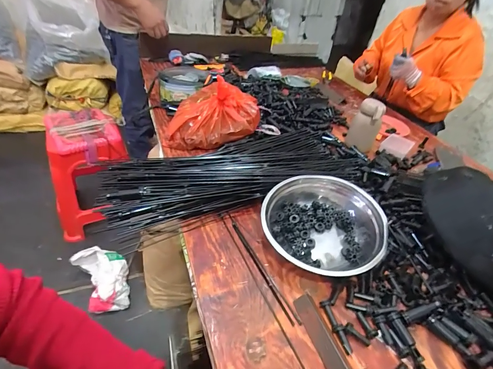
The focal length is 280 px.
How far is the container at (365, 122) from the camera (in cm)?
82.1
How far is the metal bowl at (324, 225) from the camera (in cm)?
52.8
